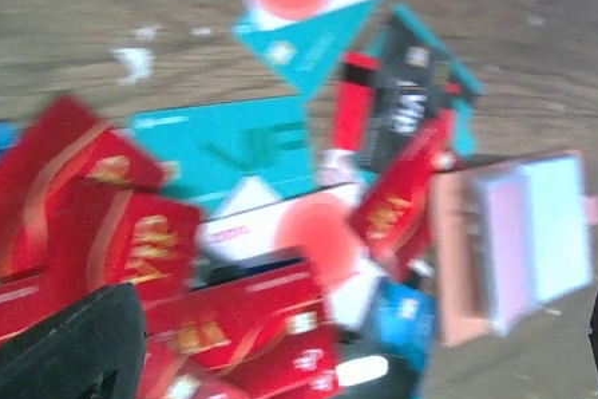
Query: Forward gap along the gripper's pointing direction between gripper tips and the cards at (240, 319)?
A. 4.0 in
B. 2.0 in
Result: A. 4.0 in
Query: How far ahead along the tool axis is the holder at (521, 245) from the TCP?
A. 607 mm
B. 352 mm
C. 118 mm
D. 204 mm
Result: D. 204 mm
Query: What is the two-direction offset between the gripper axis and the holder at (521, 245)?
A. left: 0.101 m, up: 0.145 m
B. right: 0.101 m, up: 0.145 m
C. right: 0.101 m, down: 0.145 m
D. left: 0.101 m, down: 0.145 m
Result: C. right: 0.101 m, down: 0.145 m
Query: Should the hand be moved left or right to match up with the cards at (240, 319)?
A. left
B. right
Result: A. left
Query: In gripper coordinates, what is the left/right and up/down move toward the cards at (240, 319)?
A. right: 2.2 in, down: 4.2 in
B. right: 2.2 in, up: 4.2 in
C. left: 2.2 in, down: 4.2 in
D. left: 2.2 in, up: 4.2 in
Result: C. left: 2.2 in, down: 4.2 in
